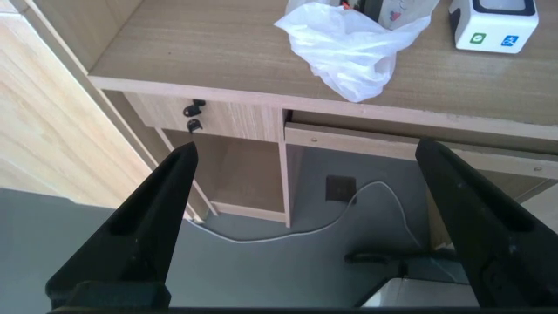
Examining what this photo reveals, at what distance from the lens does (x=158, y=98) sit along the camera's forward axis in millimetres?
485

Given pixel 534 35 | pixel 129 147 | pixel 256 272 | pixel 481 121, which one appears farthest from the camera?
pixel 256 272

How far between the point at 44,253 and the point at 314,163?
1025 millimetres

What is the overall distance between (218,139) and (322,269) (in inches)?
21.58

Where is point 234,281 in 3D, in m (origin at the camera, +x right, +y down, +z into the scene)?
(-0.142, 0.392, 0.923)

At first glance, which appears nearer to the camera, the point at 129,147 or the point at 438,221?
the point at 129,147

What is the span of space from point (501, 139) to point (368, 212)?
595mm

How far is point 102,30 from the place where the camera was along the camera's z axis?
472mm

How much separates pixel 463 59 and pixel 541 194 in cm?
37.8

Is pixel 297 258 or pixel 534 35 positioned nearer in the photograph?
pixel 534 35

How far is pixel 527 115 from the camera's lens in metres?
0.382

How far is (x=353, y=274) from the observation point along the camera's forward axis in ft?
3.021

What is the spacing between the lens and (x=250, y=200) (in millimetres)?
944

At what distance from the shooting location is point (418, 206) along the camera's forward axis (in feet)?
3.376

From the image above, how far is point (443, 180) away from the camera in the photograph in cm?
10.4

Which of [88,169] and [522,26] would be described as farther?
[88,169]

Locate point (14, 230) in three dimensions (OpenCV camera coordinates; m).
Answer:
(-0.972, 0.257, 1.036)

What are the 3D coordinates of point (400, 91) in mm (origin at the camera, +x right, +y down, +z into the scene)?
(173, -99, 402)

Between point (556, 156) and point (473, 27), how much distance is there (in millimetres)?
268

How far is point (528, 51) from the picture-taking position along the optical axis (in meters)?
0.431

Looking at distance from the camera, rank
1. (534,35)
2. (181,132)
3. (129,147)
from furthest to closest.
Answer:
1. (181,132)
2. (129,147)
3. (534,35)

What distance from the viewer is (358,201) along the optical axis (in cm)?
104.5

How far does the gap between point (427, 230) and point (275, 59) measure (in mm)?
851
